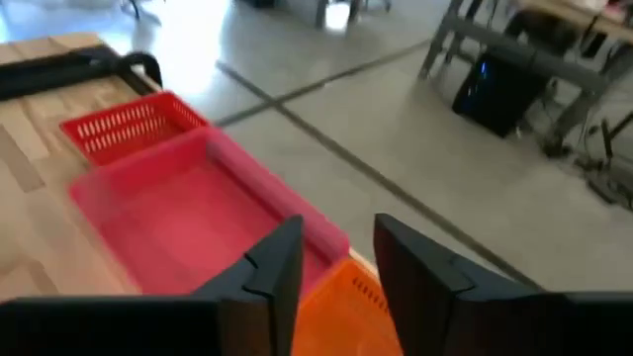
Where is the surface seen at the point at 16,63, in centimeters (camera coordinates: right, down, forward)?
(-49.3, -18.8, 52.8)

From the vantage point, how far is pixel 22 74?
517mm

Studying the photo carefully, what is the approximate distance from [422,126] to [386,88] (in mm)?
515

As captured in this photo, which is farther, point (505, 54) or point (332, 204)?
point (505, 54)

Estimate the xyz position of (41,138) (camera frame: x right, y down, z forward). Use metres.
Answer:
(-0.387, -0.054, 0.451)

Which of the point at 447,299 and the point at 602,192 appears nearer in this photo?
the point at 447,299

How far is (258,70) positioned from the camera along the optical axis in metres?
2.462

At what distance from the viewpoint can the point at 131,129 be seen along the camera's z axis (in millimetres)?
471

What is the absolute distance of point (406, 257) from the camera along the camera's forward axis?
77mm

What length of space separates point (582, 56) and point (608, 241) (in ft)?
4.252

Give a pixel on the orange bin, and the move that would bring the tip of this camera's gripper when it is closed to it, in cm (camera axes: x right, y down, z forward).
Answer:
[340, 296], offset (2.0, 11.6, 25.1)

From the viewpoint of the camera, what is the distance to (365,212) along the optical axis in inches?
64.66

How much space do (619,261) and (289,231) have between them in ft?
7.699

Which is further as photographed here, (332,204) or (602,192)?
(602,192)

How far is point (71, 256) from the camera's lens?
0.345 m

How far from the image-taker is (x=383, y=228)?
94mm

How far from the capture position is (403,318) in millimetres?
82

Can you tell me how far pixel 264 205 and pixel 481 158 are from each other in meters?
2.126
